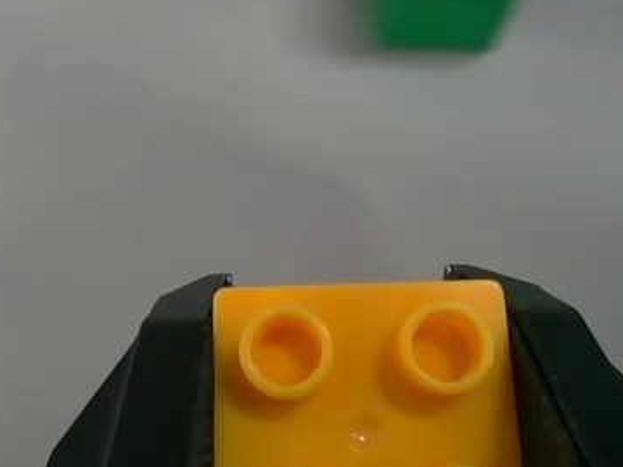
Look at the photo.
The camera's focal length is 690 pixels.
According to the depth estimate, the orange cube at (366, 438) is 7.3 centimeters from the camera.
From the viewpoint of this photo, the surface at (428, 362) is 7.7 centimeters away.
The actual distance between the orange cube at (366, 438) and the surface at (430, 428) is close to 0.7 centimeters.
